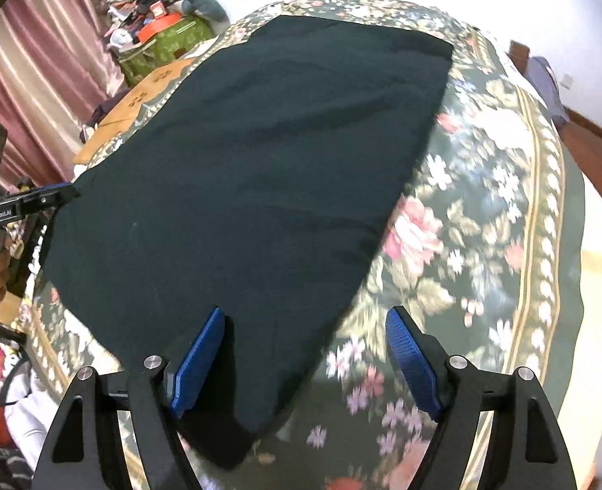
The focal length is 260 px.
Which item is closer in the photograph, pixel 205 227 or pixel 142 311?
pixel 142 311

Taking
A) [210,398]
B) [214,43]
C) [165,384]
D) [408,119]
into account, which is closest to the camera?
[165,384]

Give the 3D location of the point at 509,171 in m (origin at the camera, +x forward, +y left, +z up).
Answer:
(0.142, -0.159, 0.057)

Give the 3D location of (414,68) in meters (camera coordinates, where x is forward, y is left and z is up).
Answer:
(0.183, -0.106, 0.165)

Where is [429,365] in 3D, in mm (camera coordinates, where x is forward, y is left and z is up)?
(69, -41, -39)

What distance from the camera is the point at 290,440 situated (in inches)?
4.01

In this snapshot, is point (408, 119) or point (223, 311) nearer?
point (223, 311)

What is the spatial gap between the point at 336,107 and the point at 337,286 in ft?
0.437

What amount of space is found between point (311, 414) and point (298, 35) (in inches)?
14.66

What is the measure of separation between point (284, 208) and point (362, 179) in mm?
50

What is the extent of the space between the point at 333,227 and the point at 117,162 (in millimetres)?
197

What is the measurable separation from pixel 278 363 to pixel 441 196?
148 millimetres

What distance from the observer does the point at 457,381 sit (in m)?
0.060

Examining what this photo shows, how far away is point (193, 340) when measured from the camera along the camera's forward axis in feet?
0.278

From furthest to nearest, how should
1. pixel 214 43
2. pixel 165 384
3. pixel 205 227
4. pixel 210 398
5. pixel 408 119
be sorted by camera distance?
pixel 214 43, pixel 408 119, pixel 205 227, pixel 210 398, pixel 165 384

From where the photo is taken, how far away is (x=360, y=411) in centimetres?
11.1

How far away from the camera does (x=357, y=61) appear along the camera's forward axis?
0.190 metres

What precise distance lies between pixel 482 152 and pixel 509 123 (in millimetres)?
49

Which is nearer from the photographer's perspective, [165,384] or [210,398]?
[165,384]

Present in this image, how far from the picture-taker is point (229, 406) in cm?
10.1

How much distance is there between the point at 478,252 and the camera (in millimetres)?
142

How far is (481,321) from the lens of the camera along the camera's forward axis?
0.127 metres

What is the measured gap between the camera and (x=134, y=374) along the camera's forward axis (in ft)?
0.201
